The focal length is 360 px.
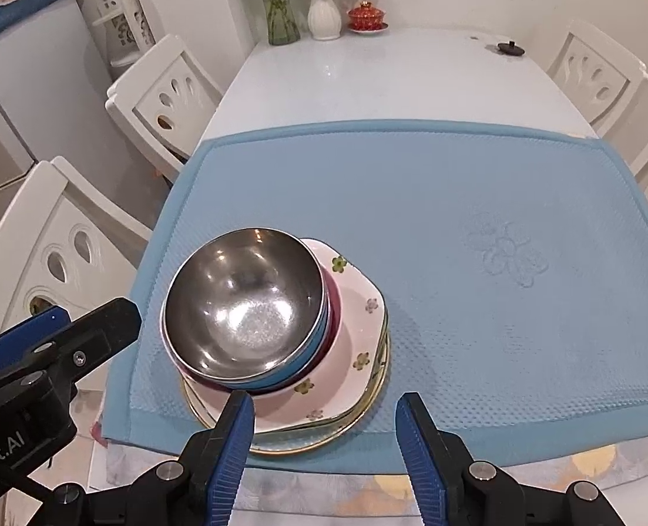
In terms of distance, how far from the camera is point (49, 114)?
2.504 ft

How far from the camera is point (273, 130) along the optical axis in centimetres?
56.7

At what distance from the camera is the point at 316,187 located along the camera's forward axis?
18.59 inches

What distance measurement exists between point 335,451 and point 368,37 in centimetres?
98.8

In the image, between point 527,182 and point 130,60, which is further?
point 130,60

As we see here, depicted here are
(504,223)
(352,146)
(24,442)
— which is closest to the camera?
(24,442)

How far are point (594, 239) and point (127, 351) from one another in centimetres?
58.5

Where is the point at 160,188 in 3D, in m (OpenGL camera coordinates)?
(-0.678, 0.326, -1.393)

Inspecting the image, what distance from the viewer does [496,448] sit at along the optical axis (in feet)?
0.855

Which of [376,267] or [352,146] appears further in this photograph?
[352,146]

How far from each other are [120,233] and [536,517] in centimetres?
62.2

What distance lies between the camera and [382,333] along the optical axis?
29.6 cm

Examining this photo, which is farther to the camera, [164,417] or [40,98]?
[40,98]

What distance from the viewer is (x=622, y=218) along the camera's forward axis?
15.35 inches

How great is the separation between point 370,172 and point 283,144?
15.2 cm

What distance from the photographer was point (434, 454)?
0.082 meters

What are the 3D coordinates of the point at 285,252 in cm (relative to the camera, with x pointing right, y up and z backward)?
(-2.8, 0.8, -26.1)

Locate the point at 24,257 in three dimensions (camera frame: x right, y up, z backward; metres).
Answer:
(-0.382, 0.022, -0.349)

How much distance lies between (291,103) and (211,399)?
1.840ft

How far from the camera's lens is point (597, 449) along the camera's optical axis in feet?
0.783

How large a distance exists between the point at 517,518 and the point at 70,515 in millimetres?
100

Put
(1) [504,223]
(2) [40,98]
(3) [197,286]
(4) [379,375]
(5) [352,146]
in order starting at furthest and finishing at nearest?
(2) [40,98] > (5) [352,146] > (1) [504,223] > (4) [379,375] > (3) [197,286]

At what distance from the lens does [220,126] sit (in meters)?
0.636
